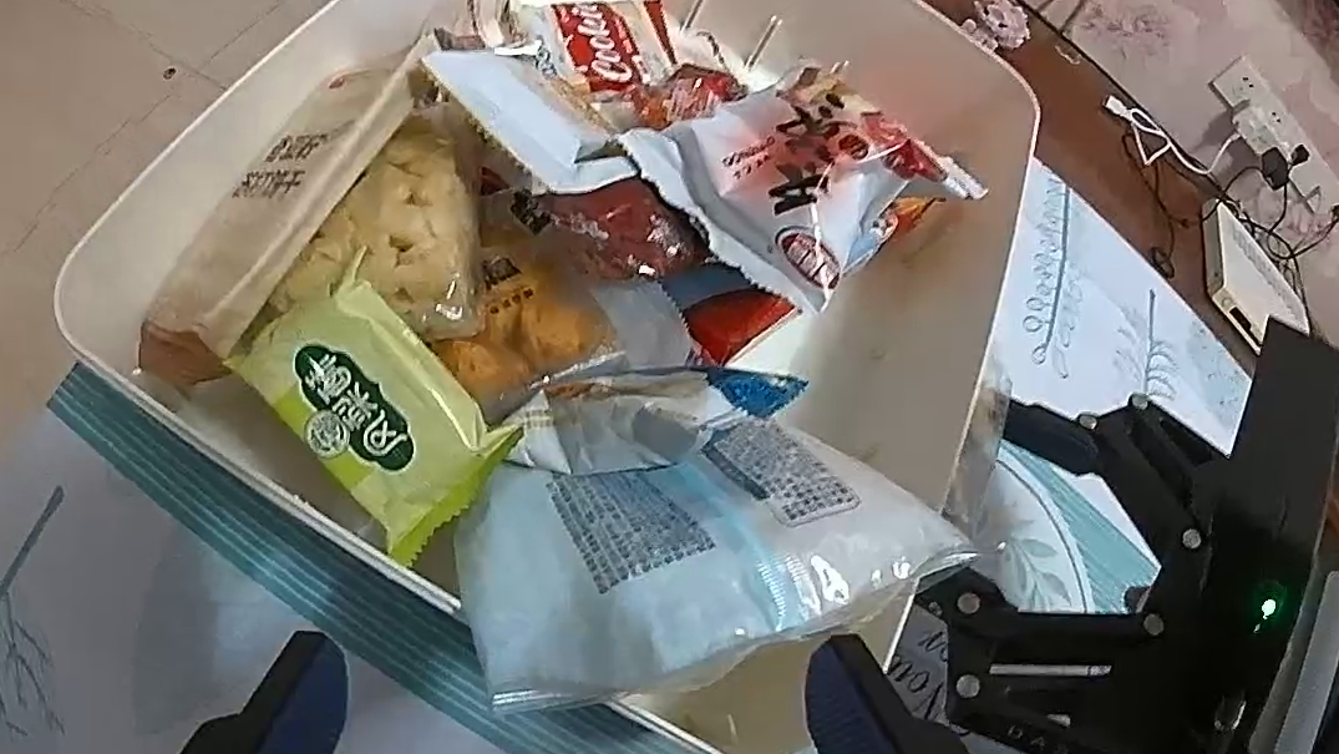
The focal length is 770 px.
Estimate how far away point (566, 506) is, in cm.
17.9
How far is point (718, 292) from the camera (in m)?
0.248
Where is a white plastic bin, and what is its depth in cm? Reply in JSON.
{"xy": [893, 360], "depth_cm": 27.2}
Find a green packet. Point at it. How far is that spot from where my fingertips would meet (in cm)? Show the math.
Where the fingertips would meet: at (566, 649), depth ≈ 13.1 cm
Green packet: at (339, 365), depth ≈ 17.1 cm
Ahead = object depth − fingertip depth = 17.1 − 13.1 = 4.0 cm
Right of the fingertips ≈ -5.2 cm
Down from the fingertips ≈ -5.4 cm
Distance = √(ahead² + right² + down²) = √(4.0² + (-5.2)² + (-5.4)²) = 8.5 cm
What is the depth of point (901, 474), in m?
0.219
